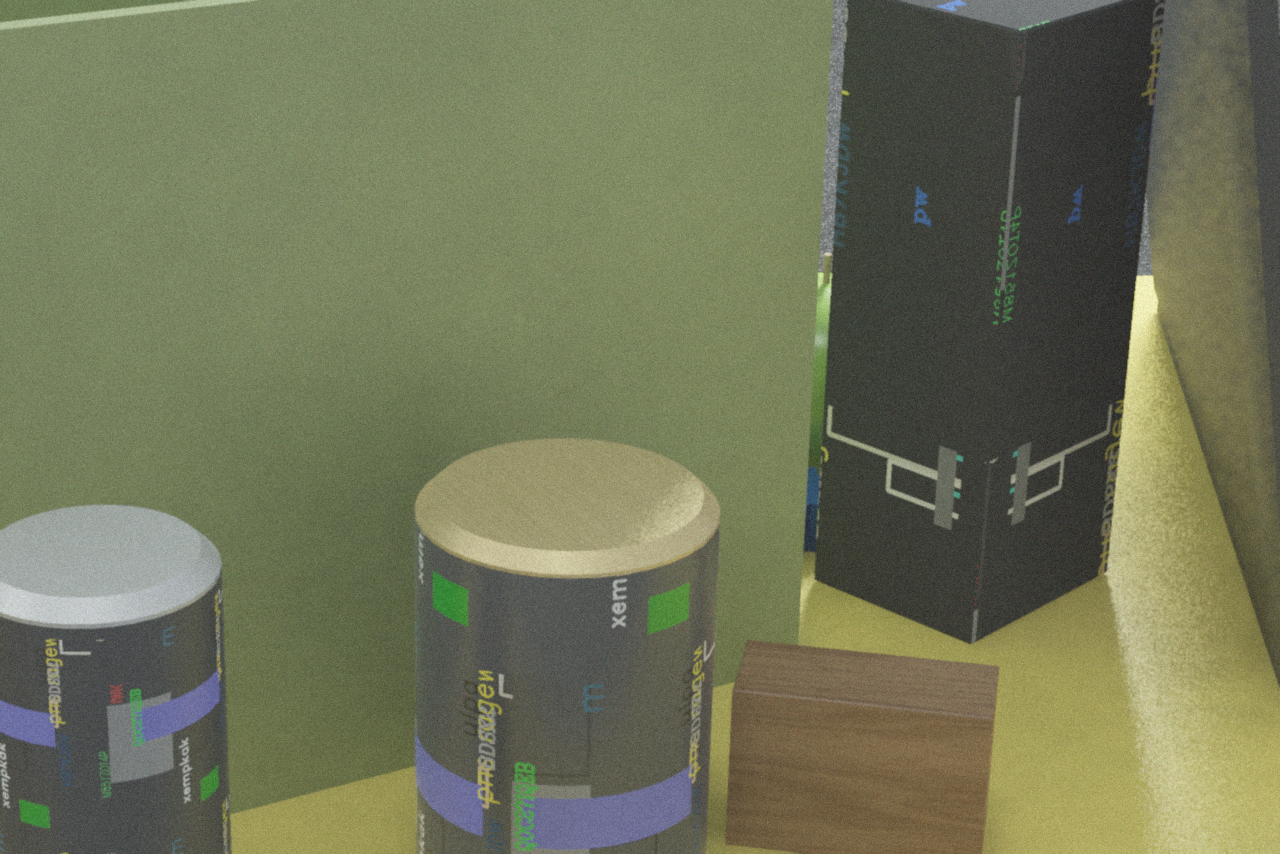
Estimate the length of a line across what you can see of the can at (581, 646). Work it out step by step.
True size ~ 7.2 cm
Opposite edges: (415, 646), (714, 646)
Size in the image = 714 - 415 = 299 px
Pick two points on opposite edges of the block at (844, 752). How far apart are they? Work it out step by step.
True size ~ 6.7 cm
Opposite edges: (730, 742), (990, 765)
Size in the image = sqrt((990 - 730)**2 + (765 - 742)**2) = 261 px
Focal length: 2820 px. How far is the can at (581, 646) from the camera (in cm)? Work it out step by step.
Depth = focal length * true size / size in the image = 2820 * 7.2 / 299 = 67.9 cm
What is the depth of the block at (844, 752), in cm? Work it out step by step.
Depth = focal length * true size / size in the image = 2820 * 6.7 / 261 = 72.4 cm
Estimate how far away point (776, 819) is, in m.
0.737
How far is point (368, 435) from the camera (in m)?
0.731
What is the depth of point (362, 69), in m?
0.692
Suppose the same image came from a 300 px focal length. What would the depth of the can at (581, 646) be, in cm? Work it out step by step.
Depth = focal length * true size / size in the image = 300 * 7.2 / 299 = 7.2 cm
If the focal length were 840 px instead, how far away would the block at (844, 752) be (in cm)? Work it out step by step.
Depth = focal length * true size / size in the image = 840 * 6.7 / 261 = 21.6 cm
